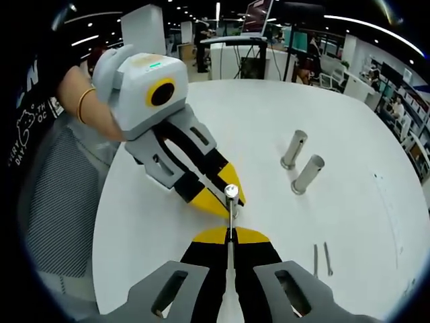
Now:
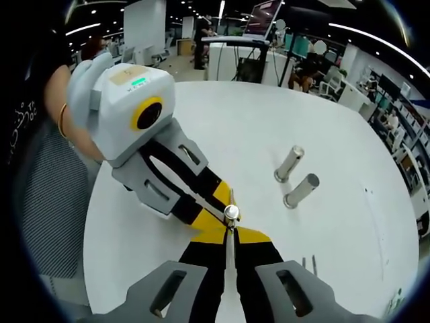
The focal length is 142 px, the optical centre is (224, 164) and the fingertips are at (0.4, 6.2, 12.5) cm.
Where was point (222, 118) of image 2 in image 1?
[227, 113]
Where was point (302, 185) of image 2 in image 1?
[307, 167]
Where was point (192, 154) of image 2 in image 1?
[202, 136]
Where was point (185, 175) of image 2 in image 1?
[192, 154]
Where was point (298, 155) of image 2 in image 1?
[301, 139]
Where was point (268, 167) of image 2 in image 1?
[273, 155]
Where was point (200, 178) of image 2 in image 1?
[207, 158]
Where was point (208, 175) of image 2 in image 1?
[216, 156]
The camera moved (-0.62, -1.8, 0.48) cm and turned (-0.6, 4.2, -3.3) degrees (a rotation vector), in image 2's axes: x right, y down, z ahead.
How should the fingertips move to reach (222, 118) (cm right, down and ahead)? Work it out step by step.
Same point in image 1: (227, 113)
Lens distortion: small
With the camera's turn undone = (227, 113) rotated by (0.6, -4.2, 3.3) degrees = (220, 111)
Shift in y = 111 - 118 = -7 px, too small to triangulate
Depth by eye ≈ 30.3 cm
Right of the camera ≈ -0.5 cm
Down from the camera ≈ -10.0 cm
Offset = (right, down, depth) - fingertips = (-0.5, -10.0, 30.3) - (0.4, 6.2, 12.5) = (-0.9, -16.2, 17.8) cm
Would the fingertips close on that exact spot? no
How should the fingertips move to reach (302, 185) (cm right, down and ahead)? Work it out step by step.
Same point in image 1: (307, 167)
Lens distortion: too large to triangulate
Depth by eye ≈ 15.7 cm
Right of the camera ≈ 9.7 cm
Down from the camera ≈ 2.6 cm
Offset = (right, down, depth) - fingertips = (9.7, 2.6, 15.7) - (0.4, 6.2, 12.5) = (9.3, -3.6, 3.2) cm
Would the fingertips close on that exact spot? no
